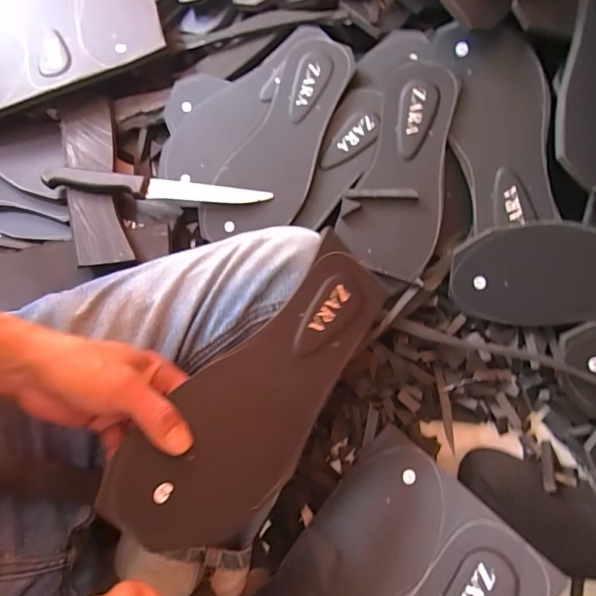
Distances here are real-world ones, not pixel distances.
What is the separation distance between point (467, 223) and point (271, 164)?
0.222 metres

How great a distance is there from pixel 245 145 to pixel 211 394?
0.990 ft

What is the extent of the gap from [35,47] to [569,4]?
592mm

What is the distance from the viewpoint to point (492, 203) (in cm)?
42.7

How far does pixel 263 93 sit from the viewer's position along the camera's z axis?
487 millimetres

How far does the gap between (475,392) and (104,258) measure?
0.411 meters

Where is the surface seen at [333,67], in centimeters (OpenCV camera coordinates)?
(3.8, -24.8, 45.6)

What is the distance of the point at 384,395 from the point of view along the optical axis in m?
0.437

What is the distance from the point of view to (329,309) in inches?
13.54

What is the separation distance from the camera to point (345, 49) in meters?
0.451

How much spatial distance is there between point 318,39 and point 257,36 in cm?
8.8

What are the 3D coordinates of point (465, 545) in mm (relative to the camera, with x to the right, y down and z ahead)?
(130, 192, 328)

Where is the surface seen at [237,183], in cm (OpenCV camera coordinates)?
(-6.8, -13.0, 47.9)

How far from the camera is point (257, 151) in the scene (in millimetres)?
478

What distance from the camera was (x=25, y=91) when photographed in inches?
19.85

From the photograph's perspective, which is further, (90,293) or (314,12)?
(314,12)

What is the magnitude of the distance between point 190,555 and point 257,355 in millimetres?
192

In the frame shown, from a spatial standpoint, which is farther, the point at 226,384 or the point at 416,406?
the point at 416,406

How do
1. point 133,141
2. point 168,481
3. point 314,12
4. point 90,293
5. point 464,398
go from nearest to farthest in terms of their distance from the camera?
point 168,481 < point 90,293 < point 464,398 < point 314,12 < point 133,141

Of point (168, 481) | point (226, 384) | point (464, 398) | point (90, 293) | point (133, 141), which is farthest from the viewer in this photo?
point (133, 141)

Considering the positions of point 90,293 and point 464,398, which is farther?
point 464,398

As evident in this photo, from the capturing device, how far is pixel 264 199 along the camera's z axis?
469 millimetres

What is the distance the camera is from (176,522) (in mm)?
270
